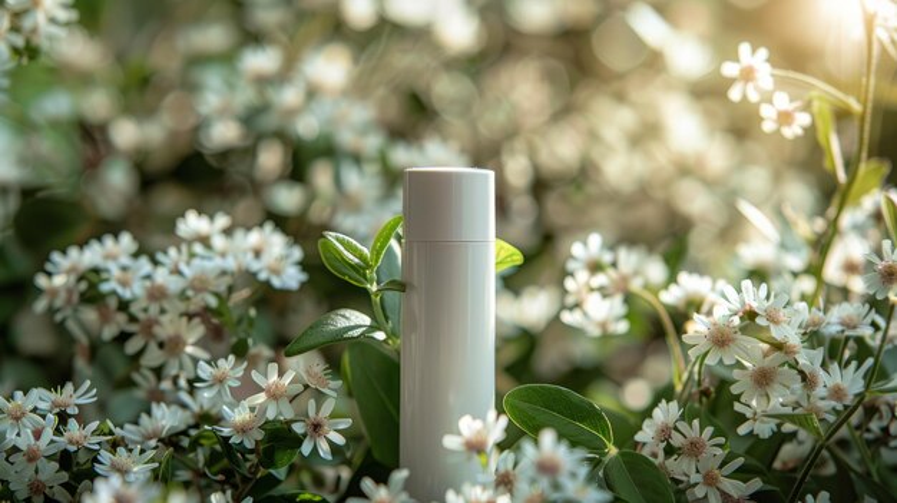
Prompt: wondering how long the small white blossom located at (477, 433) is
Answer in a sentence.
Response: Measured along its longest side, the small white blossom located at (477, 433) is about 2.1 cm.

Prompt: What does the white daisy flower located at (764, 380) measure across? Answer in a sentence.
Response: To fit around the white daisy flower located at (764, 380), the fingers should spread 2.2 cm.

Prompt: How wide does the bottle cap located at (449, 204) measure? Answer in a sentence.
Response: The span of the bottle cap located at (449, 204) from edge to edge is 3.1 cm.

Prompt: Any idea how far the bottle cap located at (449, 204) is from the white daisy flower located at (764, 380)? Answer in a sentence.
Response: The estimated distance from the white daisy flower located at (764, 380) to the bottle cap located at (449, 204) is 12.1 cm.

